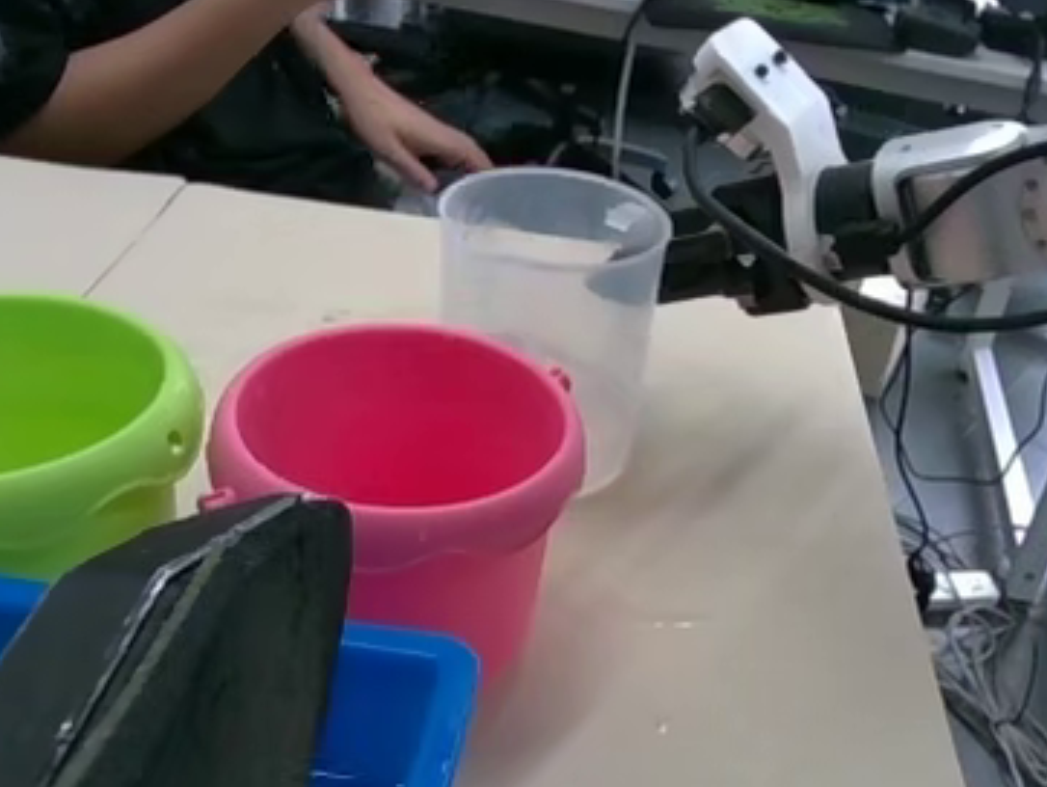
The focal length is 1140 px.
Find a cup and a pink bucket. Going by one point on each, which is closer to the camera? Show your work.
Cup: at (553, 270), depth: about 43.0 cm
Pink bucket: at (461, 415), depth: about 38.0 cm
Compare the depths: 38.0 < 43.0
Closer: pink bucket
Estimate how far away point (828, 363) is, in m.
0.569
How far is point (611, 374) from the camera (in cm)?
46.1
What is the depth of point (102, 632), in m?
0.067
